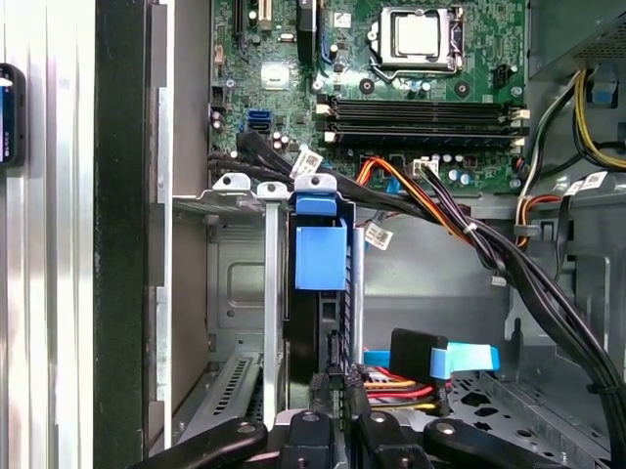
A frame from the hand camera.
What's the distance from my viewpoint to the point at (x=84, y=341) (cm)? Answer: It's about 31.4 cm away.
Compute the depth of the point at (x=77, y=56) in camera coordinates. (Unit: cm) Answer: Around 31.1 cm.
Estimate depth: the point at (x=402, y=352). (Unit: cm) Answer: I'd say 11.4 cm.
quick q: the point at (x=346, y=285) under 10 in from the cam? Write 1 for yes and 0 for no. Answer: 1
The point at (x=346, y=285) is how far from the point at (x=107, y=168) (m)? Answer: The distance is about 0.103 m.
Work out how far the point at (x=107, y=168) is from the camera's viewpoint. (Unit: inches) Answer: I'd estimate 5.5 in.
